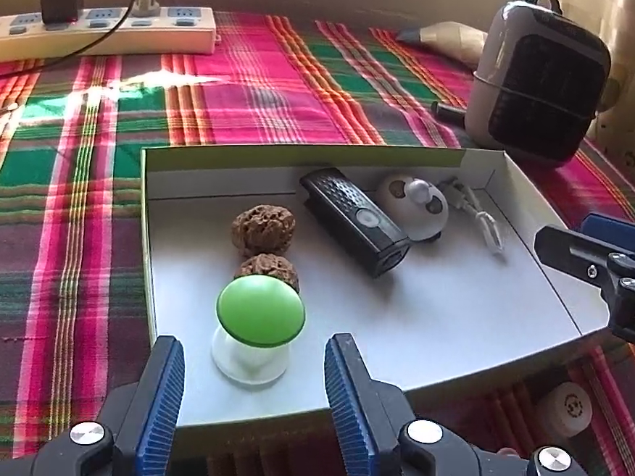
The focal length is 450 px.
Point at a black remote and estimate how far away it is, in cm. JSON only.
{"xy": [359, 226], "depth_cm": 21.8}
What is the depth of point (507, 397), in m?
0.18
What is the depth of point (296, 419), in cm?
13.7
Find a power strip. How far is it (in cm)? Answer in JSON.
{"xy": [181, 30], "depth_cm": 37.9}
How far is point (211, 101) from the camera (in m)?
0.33
